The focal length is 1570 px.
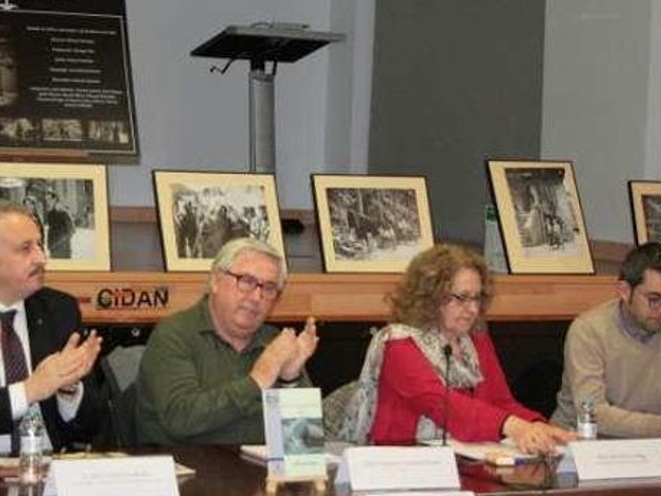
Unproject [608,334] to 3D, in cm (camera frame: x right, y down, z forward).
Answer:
(75, 23, 429)

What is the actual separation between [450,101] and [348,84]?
115 cm

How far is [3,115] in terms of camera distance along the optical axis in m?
5.59

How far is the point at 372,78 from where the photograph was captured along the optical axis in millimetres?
9644

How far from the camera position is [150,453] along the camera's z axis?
322 cm

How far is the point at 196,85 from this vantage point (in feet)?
32.1

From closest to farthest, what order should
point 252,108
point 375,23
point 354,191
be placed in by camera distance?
point 354,191, point 252,108, point 375,23

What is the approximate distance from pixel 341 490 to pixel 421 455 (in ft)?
0.59

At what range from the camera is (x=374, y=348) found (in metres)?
3.86

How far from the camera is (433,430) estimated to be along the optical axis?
149 inches

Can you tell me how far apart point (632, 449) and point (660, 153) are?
3.44 meters

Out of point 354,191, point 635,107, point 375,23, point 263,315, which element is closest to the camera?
point 263,315

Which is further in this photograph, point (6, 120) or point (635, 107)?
point (635, 107)

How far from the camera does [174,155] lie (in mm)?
9798

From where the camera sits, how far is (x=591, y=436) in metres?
3.53

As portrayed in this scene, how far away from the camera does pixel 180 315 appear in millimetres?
3697

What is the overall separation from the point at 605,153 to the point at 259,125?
214 cm

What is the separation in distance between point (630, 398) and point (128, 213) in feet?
17.8

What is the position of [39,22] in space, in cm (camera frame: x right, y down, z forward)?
(-111, -86, 595)

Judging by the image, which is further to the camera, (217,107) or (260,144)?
(217,107)

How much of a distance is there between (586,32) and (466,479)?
408 centimetres

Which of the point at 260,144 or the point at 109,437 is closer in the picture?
the point at 109,437

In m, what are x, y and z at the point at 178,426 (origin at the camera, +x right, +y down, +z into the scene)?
(-0.34, 0.40, 3.50)
